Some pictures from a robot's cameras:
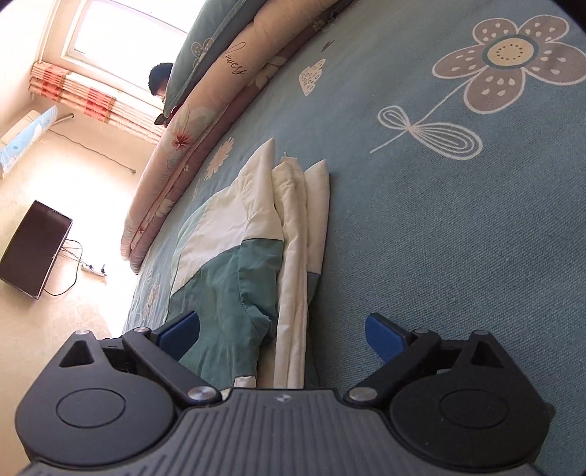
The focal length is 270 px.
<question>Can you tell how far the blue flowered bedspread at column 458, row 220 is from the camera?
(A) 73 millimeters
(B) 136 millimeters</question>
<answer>B</answer>
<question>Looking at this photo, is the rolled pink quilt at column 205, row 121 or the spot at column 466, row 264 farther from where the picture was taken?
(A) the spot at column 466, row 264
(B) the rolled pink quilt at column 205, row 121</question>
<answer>B</answer>
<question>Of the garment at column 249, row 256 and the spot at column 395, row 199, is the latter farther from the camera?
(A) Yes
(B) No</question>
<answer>B</answer>
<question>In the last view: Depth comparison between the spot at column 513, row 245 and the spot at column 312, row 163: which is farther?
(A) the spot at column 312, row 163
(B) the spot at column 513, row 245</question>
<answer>A</answer>
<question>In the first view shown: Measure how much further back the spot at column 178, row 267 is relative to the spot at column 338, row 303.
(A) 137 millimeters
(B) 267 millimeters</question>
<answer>A</answer>
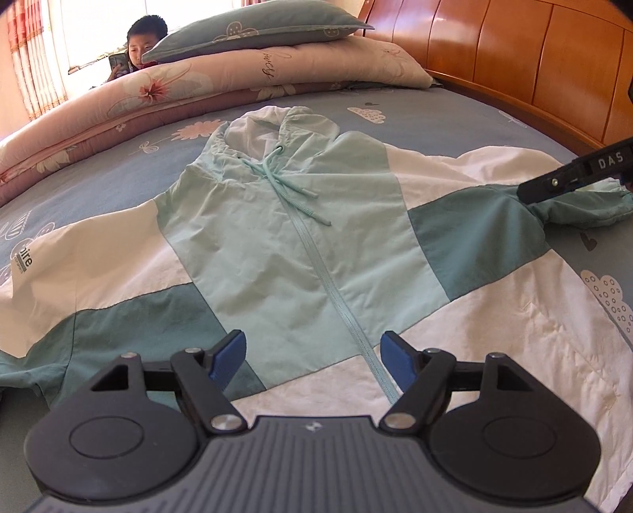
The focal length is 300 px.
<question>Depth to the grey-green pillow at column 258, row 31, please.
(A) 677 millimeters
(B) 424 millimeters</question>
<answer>A</answer>
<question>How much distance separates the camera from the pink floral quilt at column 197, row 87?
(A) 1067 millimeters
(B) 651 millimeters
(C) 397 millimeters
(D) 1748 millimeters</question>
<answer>B</answer>
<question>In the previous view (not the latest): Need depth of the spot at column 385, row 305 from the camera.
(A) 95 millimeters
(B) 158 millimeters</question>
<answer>B</answer>
